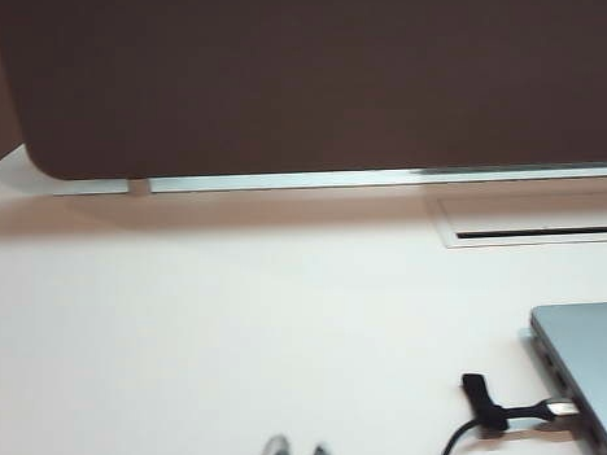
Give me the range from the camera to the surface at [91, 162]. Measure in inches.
25 inches

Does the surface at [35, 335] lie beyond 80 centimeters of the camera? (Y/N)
N

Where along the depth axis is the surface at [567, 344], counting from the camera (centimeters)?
34 centimeters

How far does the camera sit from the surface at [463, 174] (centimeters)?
65 centimeters

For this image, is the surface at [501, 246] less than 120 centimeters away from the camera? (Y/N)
Y

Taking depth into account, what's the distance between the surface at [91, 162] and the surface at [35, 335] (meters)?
0.25 meters

